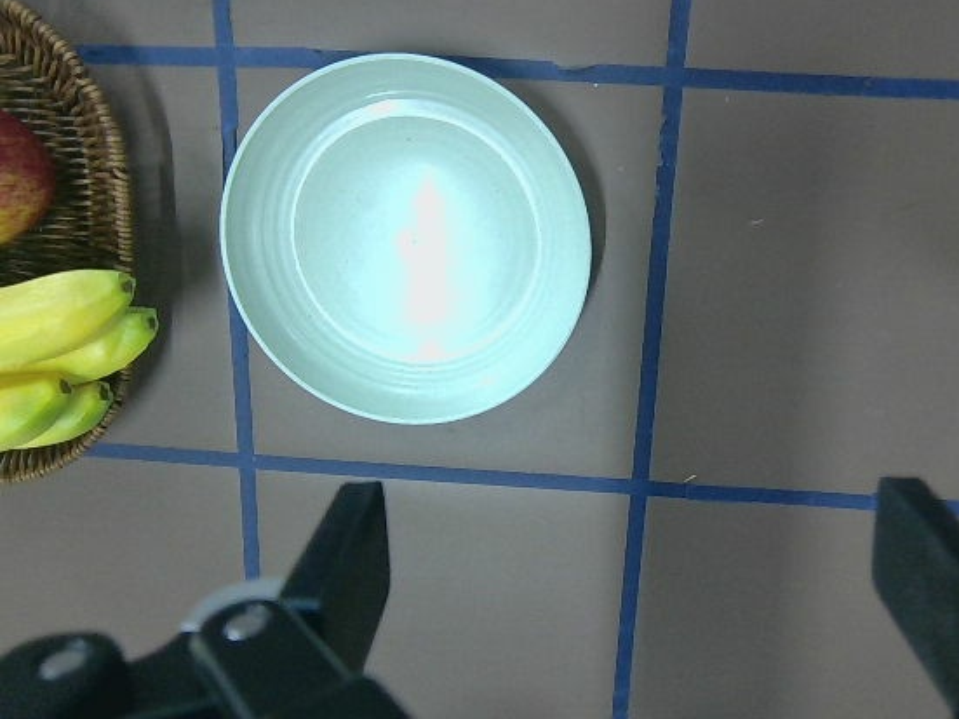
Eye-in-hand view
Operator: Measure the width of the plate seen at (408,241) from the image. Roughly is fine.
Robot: 197 mm
